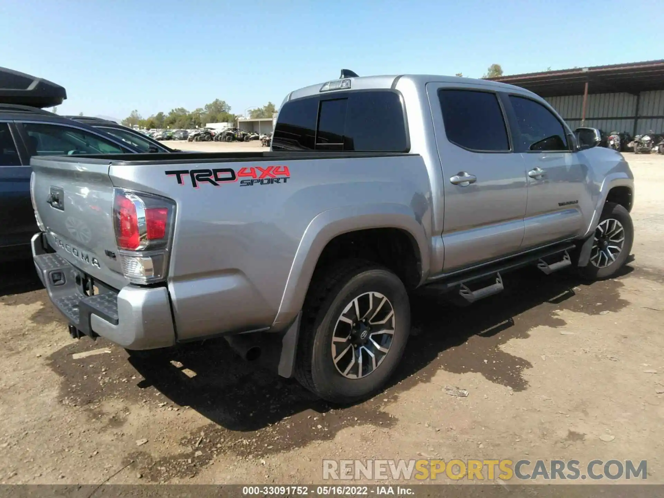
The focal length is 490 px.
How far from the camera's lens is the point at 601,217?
17.5 ft

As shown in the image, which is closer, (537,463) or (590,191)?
(537,463)

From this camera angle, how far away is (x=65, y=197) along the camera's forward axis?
2.78m

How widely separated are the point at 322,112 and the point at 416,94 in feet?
3.25

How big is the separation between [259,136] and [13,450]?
59.5 meters

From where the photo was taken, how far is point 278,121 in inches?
188

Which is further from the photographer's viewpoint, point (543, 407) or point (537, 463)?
point (543, 407)

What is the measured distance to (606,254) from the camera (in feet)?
18.1

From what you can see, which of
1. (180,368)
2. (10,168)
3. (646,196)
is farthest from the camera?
(646,196)

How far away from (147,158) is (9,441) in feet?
5.79

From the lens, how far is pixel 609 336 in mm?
4160

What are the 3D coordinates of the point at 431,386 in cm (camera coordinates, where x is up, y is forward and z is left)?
(-95, 337, -69)

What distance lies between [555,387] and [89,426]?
3002mm

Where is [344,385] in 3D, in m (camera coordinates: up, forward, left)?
(-0.85, 3.02, -0.08)

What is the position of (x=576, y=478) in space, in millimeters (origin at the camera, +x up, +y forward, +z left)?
(-1180, 2510, -1257)

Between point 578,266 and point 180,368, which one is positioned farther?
point 578,266

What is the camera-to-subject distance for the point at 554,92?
111ft

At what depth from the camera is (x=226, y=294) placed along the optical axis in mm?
2420

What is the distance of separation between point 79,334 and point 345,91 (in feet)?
8.54

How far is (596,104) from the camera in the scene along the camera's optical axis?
1316 inches

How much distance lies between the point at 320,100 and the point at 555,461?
3149 millimetres

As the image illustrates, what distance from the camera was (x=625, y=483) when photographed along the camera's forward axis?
2.47 meters

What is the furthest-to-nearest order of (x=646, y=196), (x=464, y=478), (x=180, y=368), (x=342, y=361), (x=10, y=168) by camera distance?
1. (x=646, y=196)
2. (x=10, y=168)
3. (x=180, y=368)
4. (x=342, y=361)
5. (x=464, y=478)
